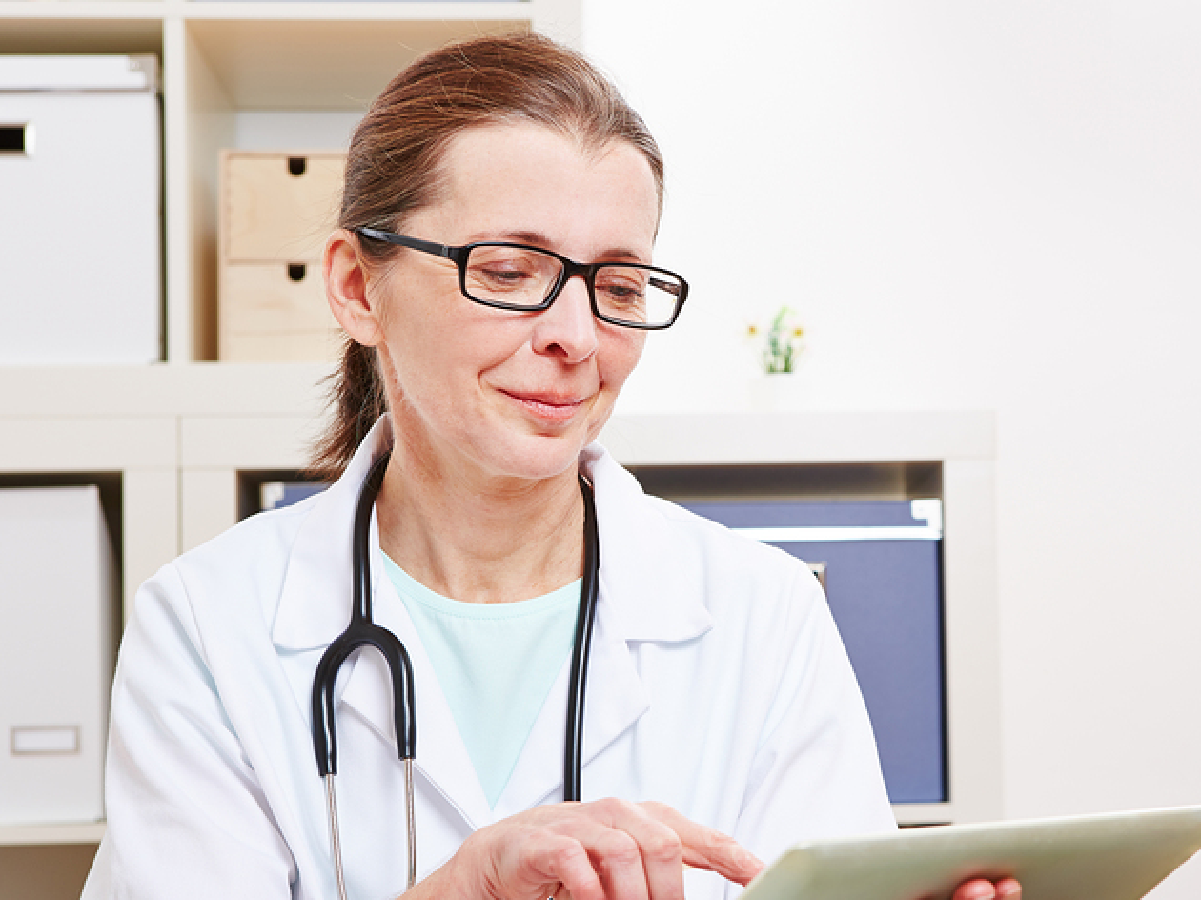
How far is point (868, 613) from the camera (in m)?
1.611
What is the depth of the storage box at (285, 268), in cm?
159.6
